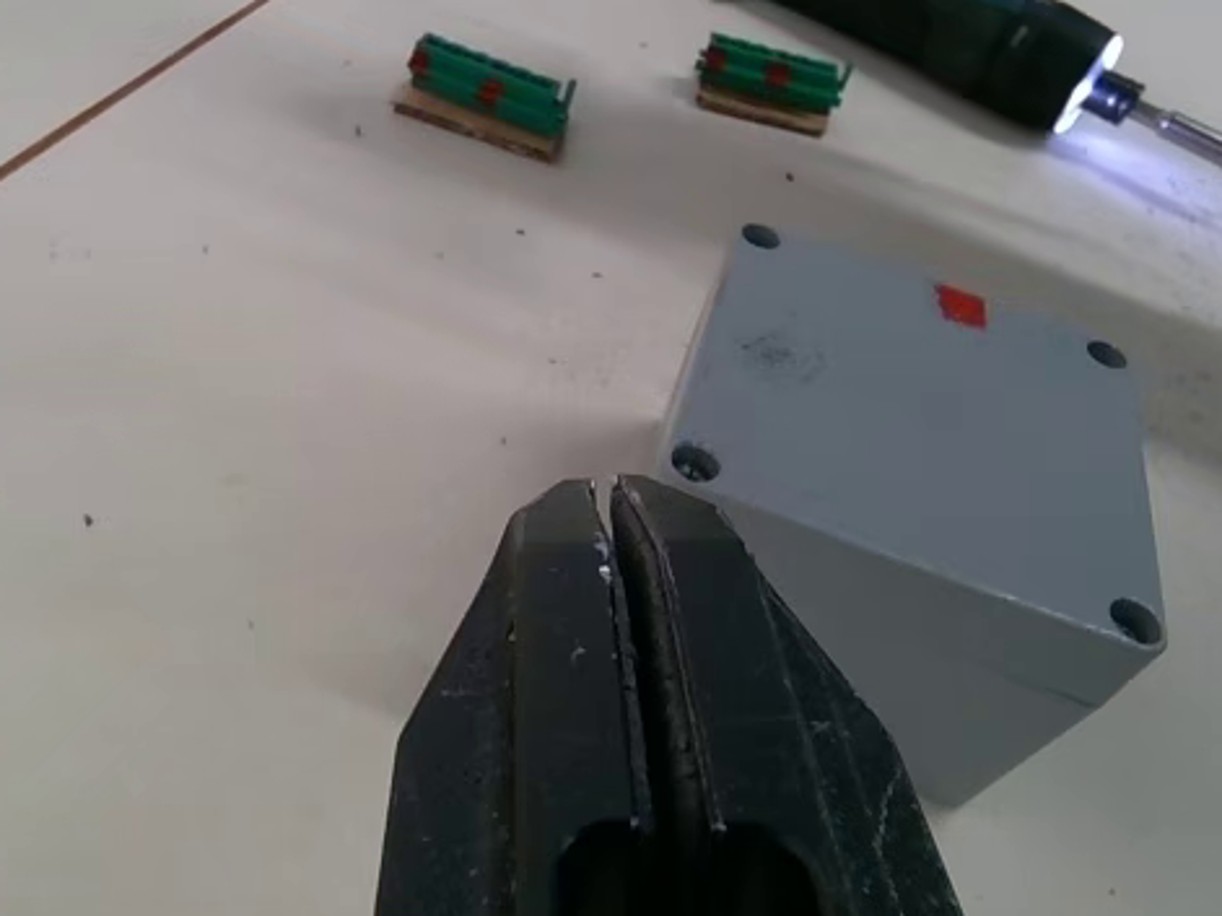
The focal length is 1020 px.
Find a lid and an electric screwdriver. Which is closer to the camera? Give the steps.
Lid: at (940, 367), depth ≈ 18.0 cm
Electric screwdriver: at (974, 29), depth ≈ 35.1 cm
Depths: 18.0 < 35.1
Closer: lid
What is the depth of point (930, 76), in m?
0.378
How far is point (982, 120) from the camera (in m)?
0.365
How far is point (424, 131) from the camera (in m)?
0.300
